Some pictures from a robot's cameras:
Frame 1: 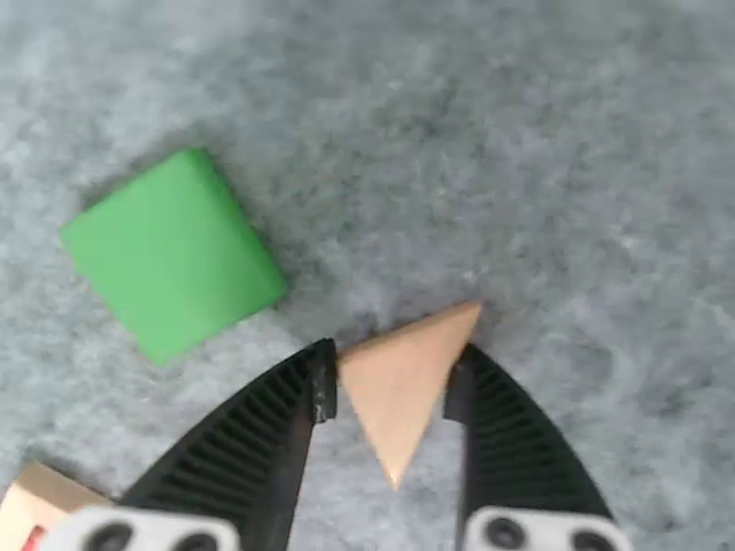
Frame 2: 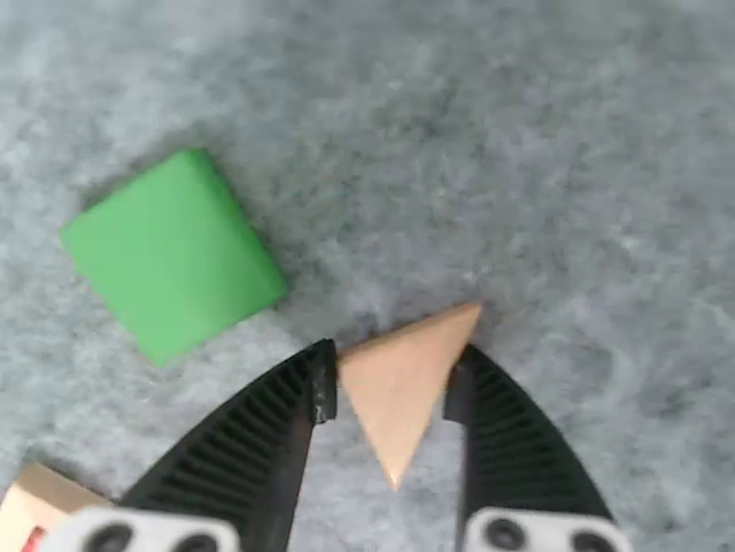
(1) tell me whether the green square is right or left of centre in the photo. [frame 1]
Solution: left
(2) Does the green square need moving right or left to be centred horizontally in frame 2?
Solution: right
